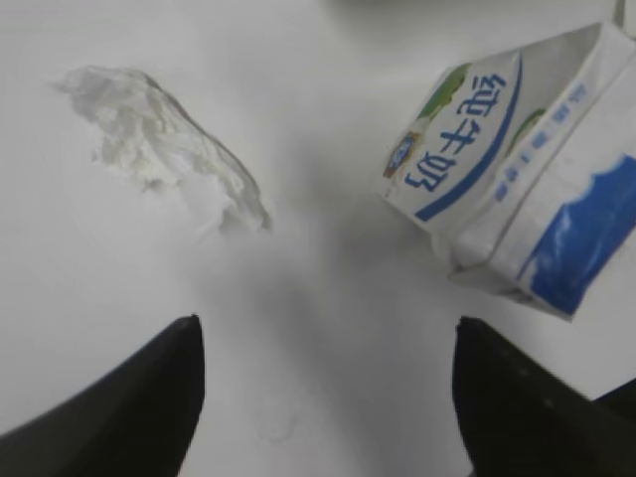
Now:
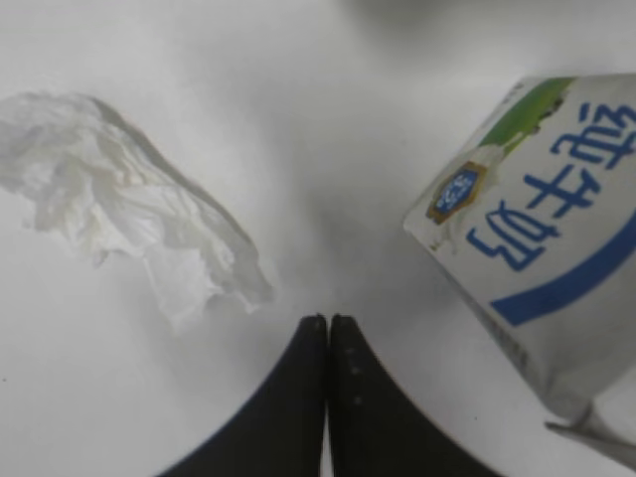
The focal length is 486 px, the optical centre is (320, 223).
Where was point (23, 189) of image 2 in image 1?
[97, 121]
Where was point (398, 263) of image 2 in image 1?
[370, 201]
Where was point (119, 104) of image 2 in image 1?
[158, 76]
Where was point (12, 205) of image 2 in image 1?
[75, 152]
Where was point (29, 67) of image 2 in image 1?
[92, 48]
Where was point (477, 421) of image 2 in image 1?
[437, 333]
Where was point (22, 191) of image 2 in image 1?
[96, 125]
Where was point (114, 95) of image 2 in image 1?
[154, 69]
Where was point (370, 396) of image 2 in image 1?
on the gripper
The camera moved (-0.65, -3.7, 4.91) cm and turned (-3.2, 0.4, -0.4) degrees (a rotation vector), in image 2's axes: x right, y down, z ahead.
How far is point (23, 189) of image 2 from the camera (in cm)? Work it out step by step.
Same point in image 1: (97, 121)
Lens distortion: small
Corrected for the turn = (97, 121) rotated by (3.2, -0.4, 0.4) degrees = (91, 90)
Shift in y = 90 - 189 = -99 px
Pixels from centre = 90 - 223 = -133 px
Depth = (focal length · move down - pixels from centre · move ahead) / shift = (486 · (-3.7) - (-133) · 4.91) / (-99) = (-1798.2 - (-653.03)) / (-99) = -1145.17 / (-99) = 11.6 cm
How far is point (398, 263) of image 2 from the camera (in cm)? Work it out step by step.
Same point in image 1: (370, 201)
Lens distortion: small
Corrected for the turn = (370, 201) rotated by (3.2, -0.4, 0.4) degrees = (367, 174)
Shift in y = 174 - 263 = -89 px
Pixels from centre = 174 - 223 = -49 px
Depth = (focal length · move down - pixels from centre · move ahead) / shift = (486 · (-3.7) - (-49) · 4.91) / (-89) = (-1798.2 - (-240.59)) / (-89) = -1557.61 / (-89) = 17.5 cm
